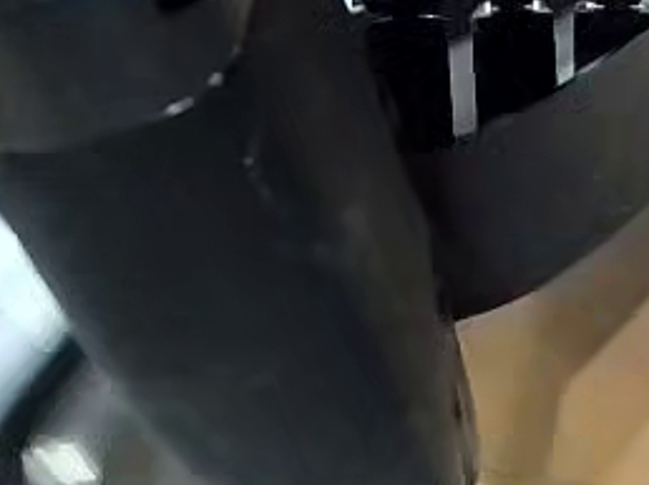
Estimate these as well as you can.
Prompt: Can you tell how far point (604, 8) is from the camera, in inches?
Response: Approx. 4.3in.

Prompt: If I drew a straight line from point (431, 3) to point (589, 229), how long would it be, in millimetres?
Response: Approx. 48mm.

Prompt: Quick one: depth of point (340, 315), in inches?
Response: Approx. 2.6in.

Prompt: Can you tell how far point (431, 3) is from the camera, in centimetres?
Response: Approx. 12.0cm.

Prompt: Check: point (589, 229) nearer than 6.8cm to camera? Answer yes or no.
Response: No.

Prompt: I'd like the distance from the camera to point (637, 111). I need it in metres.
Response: Approx. 0.098m.

